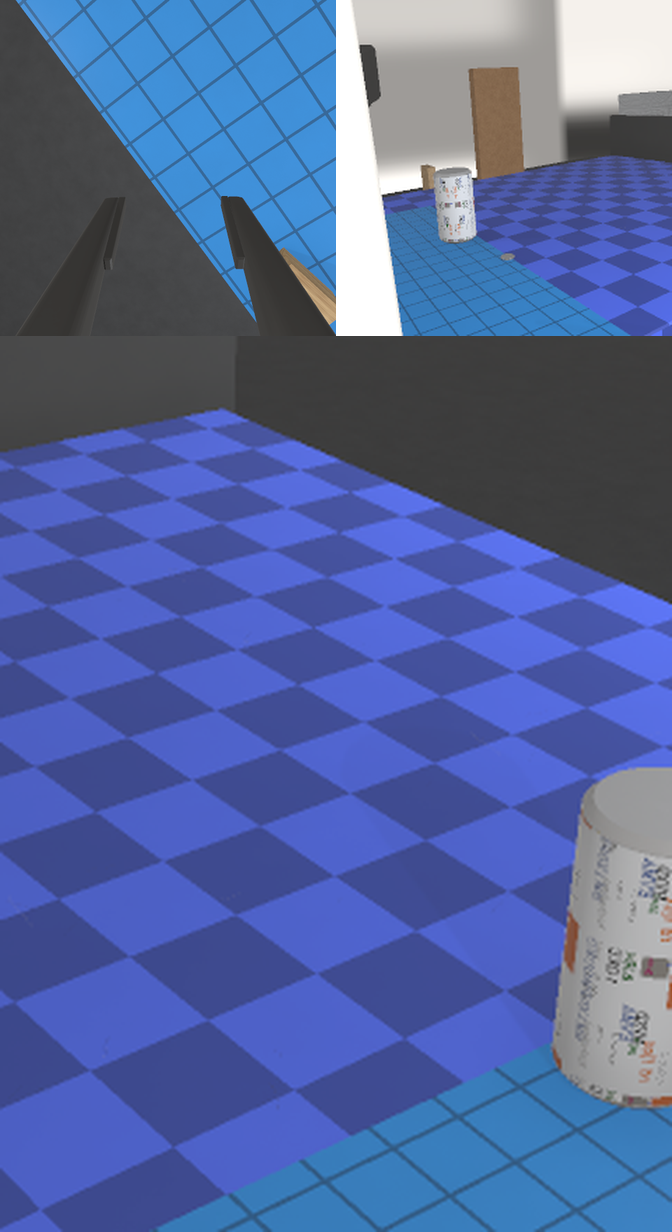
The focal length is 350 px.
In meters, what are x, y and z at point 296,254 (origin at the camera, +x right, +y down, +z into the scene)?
(0.102, 0.069, 0.277)

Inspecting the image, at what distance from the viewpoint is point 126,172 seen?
4.155 ft

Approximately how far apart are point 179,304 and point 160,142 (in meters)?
1.226

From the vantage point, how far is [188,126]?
264 mm

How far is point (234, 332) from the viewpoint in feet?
4.463

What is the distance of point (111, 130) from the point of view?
1239 millimetres

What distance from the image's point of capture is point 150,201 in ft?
4.204

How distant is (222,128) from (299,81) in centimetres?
6.3

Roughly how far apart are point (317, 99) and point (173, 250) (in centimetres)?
112.6

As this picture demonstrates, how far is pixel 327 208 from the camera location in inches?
10.47

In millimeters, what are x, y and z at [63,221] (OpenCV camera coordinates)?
(-403, 206, 1341)

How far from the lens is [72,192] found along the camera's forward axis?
1.309 metres

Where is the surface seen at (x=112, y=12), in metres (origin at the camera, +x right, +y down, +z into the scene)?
(-0.040, -0.113, 0.253)

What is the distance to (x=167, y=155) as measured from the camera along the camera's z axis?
0.271 meters

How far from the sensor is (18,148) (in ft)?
4.252

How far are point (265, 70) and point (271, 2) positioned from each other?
0.045 m

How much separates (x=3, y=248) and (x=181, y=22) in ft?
4.594
